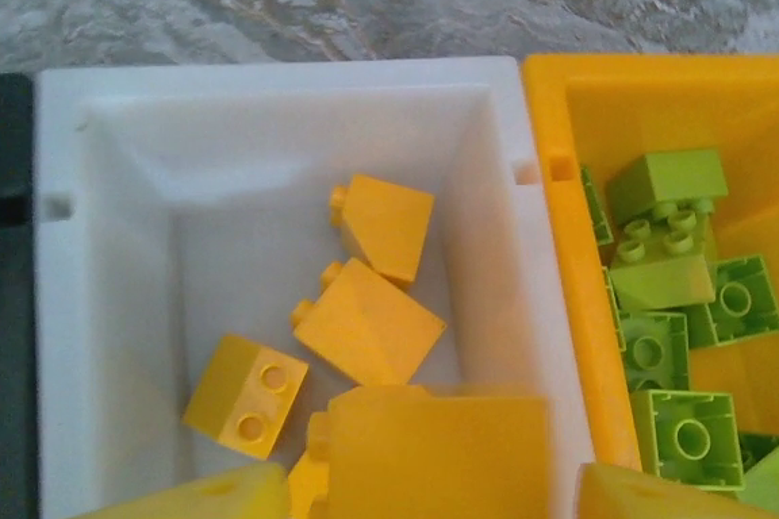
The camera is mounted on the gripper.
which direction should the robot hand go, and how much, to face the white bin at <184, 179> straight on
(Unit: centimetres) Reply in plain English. The horizontal and vertical correction to target the white bin at <184, 179> is 8 cm left and 3 cm up.
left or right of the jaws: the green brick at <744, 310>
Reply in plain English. From the hand's current position, the green brick at <744, 310> is to the right.
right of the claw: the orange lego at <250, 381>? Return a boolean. False
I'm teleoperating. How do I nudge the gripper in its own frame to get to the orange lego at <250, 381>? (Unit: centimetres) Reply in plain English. The fingertips will meet the orange lego at <250, 381> after a gripper-frame move of 5 cm left, 2 cm down and 6 cm forward.
